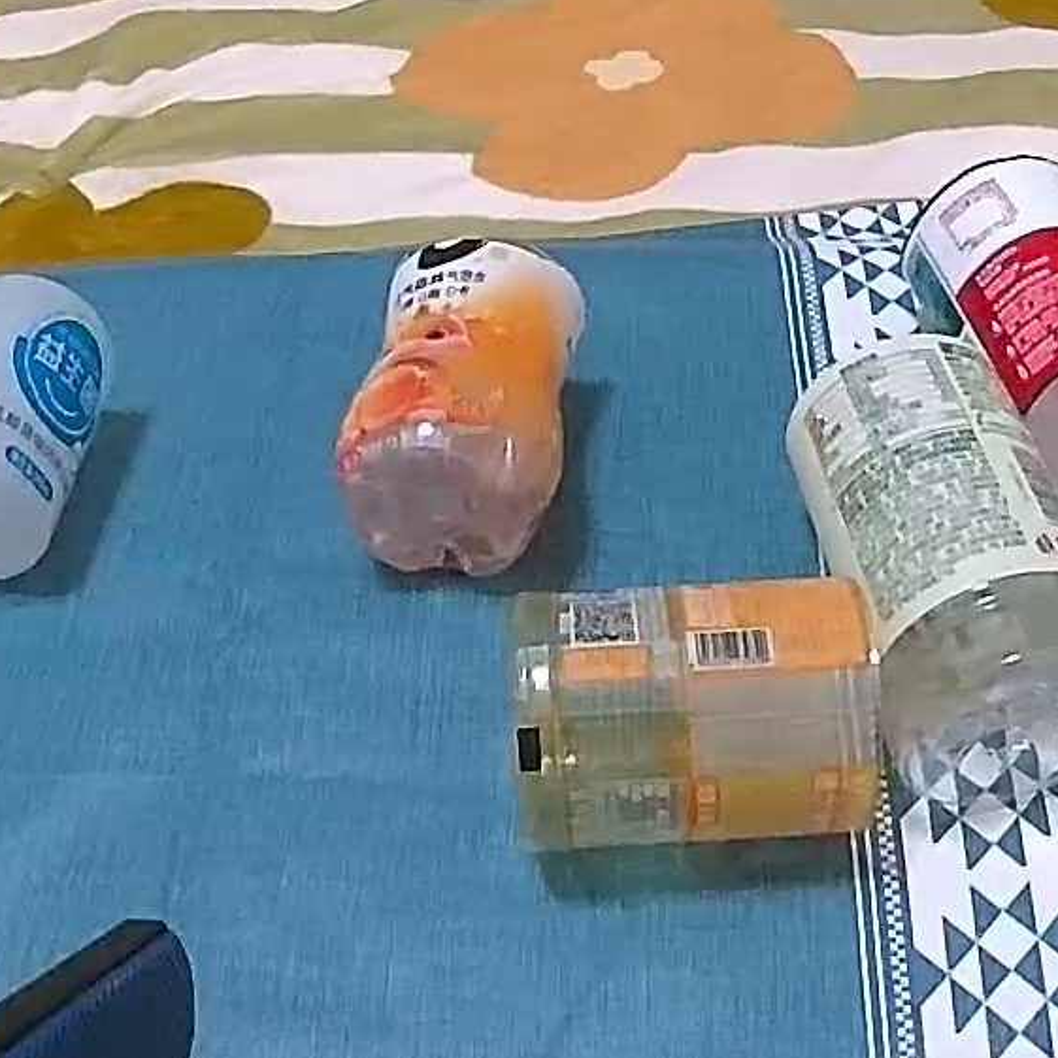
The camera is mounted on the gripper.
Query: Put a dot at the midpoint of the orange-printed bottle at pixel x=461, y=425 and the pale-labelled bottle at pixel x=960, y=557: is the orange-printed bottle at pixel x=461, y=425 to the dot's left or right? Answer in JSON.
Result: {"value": "left"}
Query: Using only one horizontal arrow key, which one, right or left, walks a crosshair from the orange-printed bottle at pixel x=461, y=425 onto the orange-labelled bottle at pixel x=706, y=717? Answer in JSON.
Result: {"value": "right"}
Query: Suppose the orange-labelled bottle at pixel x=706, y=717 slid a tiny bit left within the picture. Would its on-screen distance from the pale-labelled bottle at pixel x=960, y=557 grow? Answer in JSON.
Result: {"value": "yes"}
